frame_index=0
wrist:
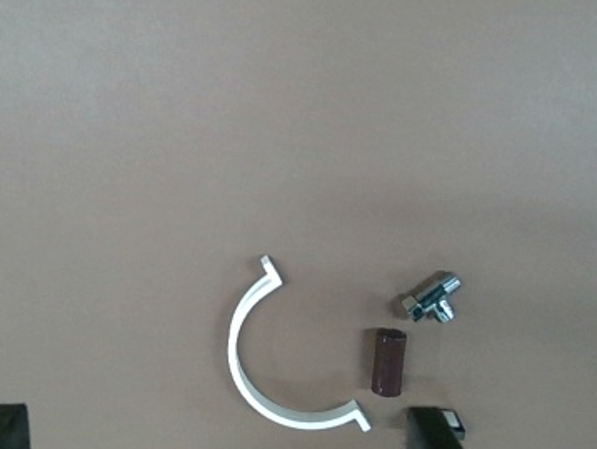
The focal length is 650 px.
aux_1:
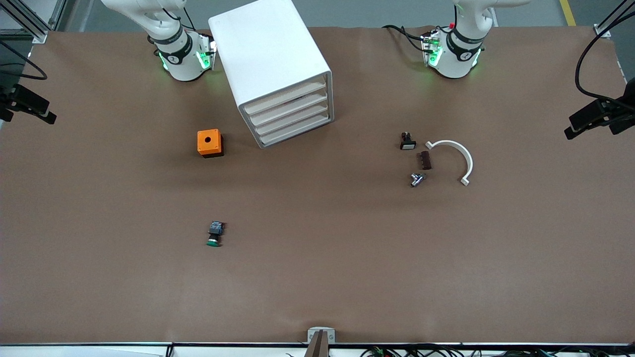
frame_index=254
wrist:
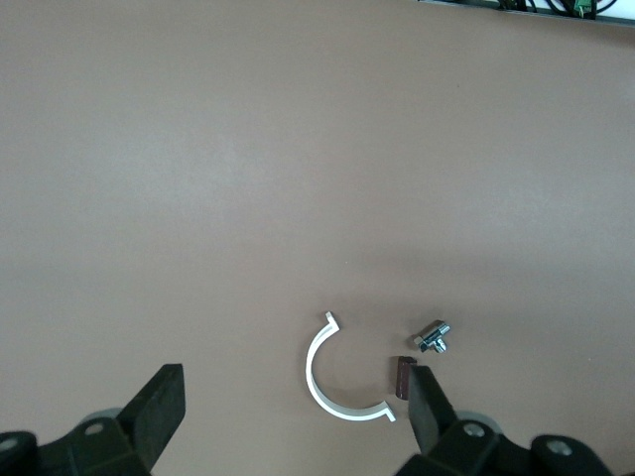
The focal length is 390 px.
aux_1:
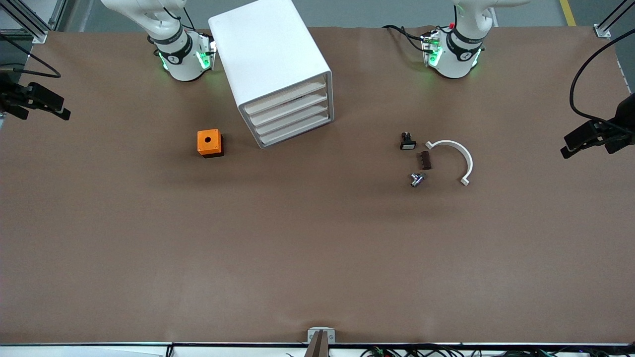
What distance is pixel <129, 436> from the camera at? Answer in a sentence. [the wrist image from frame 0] The camera sees pixel <129, 436> at a depth of 65.8 centimeters.
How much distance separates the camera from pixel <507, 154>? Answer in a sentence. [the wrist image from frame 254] The camera sees pixel <507, 154> at a depth of 59.4 centimeters.
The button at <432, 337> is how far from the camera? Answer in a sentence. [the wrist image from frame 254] The camera sees the button at <432, 337> at a depth of 59.5 centimeters.
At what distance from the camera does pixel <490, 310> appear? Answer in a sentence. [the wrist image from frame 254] The estimated depth of pixel <490, 310> from the camera is 61.3 centimeters.
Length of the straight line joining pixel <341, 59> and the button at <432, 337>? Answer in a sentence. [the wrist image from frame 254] A straight line from pixel <341, 59> to the button at <432, 337> would be 44.8 centimeters long.
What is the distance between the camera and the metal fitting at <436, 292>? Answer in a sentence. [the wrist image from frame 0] From the lens, the metal fitting at <436, 292> is about 63.6 centimeters away.
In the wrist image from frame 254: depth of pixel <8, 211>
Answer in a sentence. The estimated depth of pixel <8, 211> from the camera is 59.4 centimeters.
